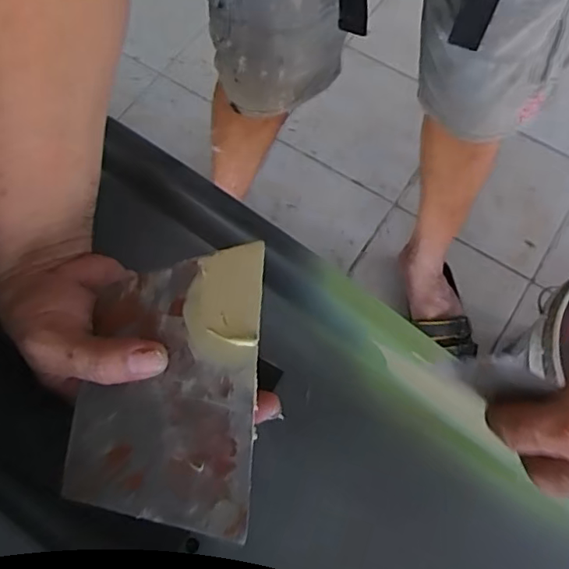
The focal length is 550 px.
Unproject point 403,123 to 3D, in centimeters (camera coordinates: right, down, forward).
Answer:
(24.5, -33.2, 114.5)

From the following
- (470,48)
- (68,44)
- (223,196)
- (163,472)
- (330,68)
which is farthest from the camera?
(330,68)

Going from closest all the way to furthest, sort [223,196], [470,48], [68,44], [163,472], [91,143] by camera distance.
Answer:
[163,472], [68,44], [91,143], [223,196], [470,48]

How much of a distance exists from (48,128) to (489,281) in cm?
93.3

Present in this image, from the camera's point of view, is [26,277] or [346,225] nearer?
[26,277]

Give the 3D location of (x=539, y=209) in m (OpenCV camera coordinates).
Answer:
(0.508, -0.150, 1.103)

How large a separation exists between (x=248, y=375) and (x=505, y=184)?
40.05 inches

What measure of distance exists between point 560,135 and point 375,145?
0.395m

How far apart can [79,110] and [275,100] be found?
420 millimetres

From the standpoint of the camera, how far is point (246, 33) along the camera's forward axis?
610 millimetres

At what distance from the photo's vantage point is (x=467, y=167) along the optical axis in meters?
0.745

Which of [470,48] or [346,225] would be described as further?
[346,225]

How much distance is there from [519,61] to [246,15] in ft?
0.964

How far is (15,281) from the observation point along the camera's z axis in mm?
314

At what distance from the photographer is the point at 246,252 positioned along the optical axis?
29.9 cm

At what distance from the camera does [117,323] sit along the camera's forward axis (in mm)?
305

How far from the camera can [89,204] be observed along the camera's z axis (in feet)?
1.109

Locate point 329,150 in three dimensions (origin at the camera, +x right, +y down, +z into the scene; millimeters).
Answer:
(93, -278, 1146)

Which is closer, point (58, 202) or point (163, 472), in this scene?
point (163, 472)

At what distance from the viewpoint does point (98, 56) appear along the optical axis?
30.4 cm

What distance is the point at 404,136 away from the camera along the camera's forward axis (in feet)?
3.752

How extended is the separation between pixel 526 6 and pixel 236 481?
509 millimetres

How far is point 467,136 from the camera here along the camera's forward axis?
0.702 m
